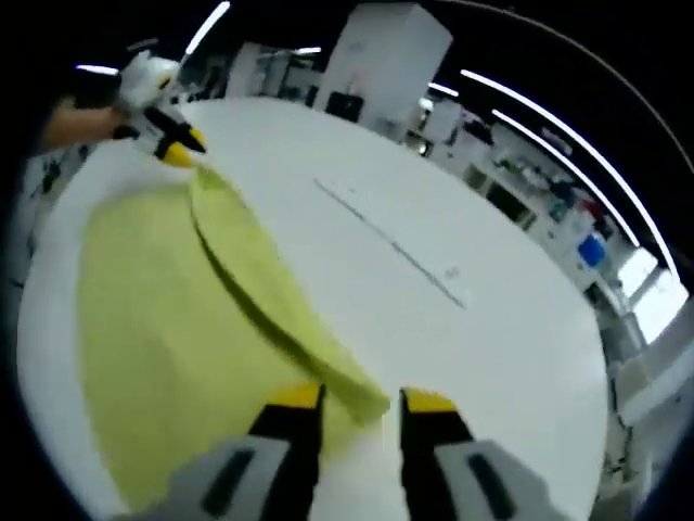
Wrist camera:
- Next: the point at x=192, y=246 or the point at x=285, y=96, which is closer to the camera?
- the point at x=192, y=246
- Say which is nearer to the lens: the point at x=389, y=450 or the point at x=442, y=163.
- the point at x=389, y=450
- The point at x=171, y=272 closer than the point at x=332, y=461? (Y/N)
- N
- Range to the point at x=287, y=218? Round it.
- 0.26 m
